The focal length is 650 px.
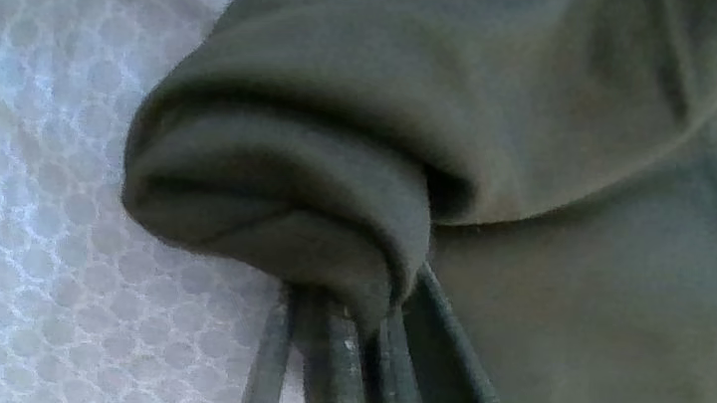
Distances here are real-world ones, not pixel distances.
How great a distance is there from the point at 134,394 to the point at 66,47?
0.248 feet

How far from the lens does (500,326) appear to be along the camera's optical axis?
15.6 centimetres

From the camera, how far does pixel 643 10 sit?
5.89 inches

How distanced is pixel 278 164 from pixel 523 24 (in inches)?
2.35

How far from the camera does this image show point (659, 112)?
154 millimetres

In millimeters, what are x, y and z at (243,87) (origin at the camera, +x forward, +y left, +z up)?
(112, 20, 20)

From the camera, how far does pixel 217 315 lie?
5.48 inches

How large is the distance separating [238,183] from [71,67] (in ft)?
0.147

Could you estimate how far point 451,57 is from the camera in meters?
0.125

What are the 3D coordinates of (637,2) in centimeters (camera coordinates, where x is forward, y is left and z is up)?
(14.9, -6.0, 4.3)

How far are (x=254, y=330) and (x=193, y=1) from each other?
0.071 metres

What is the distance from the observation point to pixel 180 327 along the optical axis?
137 millimetres

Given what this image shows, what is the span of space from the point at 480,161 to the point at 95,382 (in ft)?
0.310

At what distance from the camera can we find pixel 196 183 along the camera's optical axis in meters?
0.115

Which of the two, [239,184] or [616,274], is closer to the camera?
[239,184]

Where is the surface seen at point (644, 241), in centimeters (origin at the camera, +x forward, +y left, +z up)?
(16.6, -7.0, -1.0)

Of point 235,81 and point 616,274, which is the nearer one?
point 235,81

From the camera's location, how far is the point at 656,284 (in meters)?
0.166

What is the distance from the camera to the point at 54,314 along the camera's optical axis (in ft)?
0.427

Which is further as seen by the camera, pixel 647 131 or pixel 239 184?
pixel 647 131

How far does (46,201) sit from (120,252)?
0.72 inches
